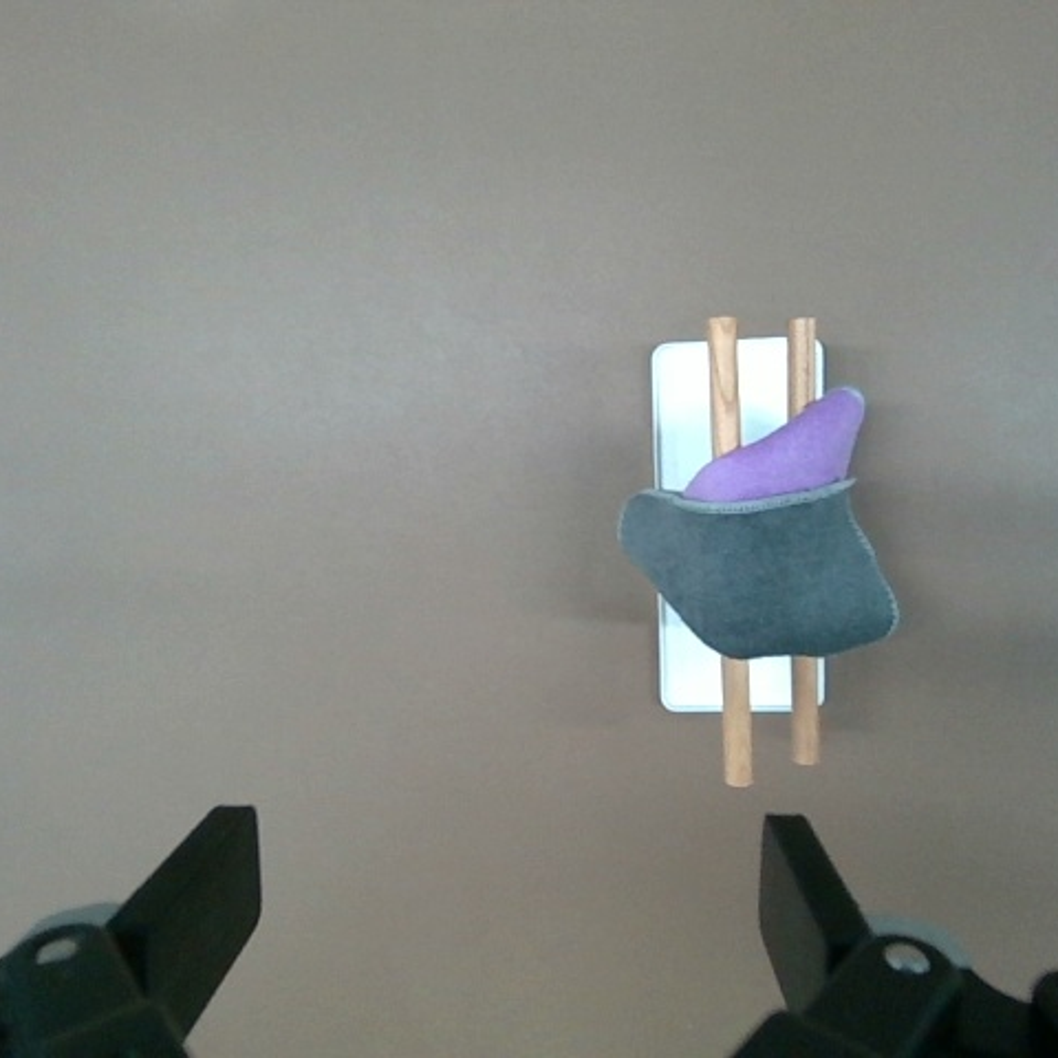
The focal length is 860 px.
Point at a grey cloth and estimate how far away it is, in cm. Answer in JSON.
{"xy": [776, 574], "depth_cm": 42.7}
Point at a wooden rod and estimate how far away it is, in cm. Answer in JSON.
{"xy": [719, 329], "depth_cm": 41.9}
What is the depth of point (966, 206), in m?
0.520
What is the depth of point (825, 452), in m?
0.439
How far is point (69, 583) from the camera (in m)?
0.608
